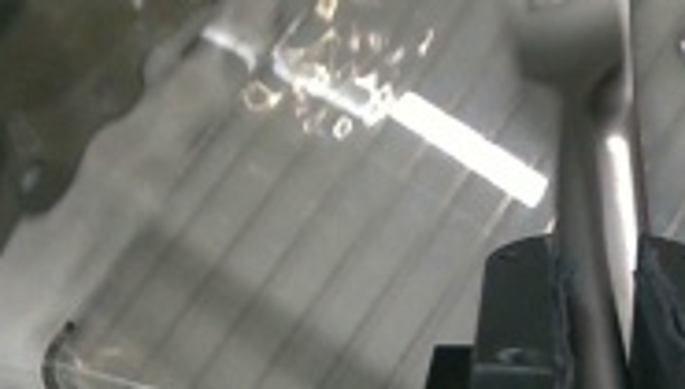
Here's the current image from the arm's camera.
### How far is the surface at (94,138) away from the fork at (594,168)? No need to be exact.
About 10 cm, straight-line.

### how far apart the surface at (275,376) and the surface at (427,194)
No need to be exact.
Straight line: 5 cm.

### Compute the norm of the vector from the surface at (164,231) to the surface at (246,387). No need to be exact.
It's about 4 cm.

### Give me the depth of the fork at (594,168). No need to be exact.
Its depth is about 15 cm.

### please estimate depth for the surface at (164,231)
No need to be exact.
Roughly 17 cm.

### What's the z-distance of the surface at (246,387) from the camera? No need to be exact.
Looks like 16 cm.

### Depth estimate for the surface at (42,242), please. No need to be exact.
Its depth is about 17 cm.

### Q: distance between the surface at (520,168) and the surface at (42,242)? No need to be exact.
Around 10 cm.

